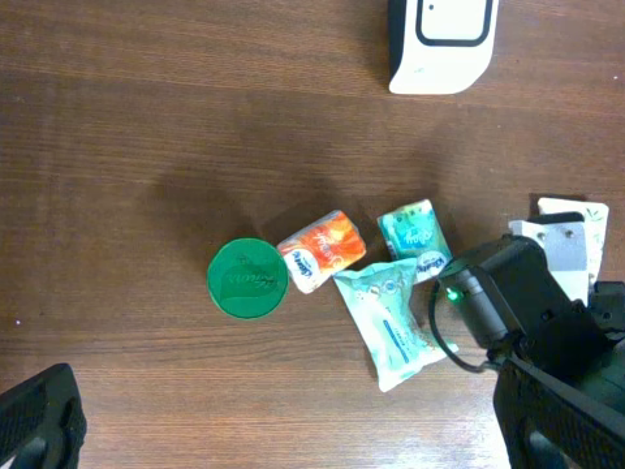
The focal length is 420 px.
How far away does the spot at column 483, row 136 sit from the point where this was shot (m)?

The depth is 0.475 metres.

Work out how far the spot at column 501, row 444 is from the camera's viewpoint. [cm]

It's roughly 46.4 centimetres from the lens.

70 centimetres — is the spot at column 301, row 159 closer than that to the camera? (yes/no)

yes

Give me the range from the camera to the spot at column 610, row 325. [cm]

Approximately 33.8 centimetres.

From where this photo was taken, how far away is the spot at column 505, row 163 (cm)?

It's roughly 47.9 centimetres from the lens.

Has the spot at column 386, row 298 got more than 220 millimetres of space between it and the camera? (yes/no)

yes

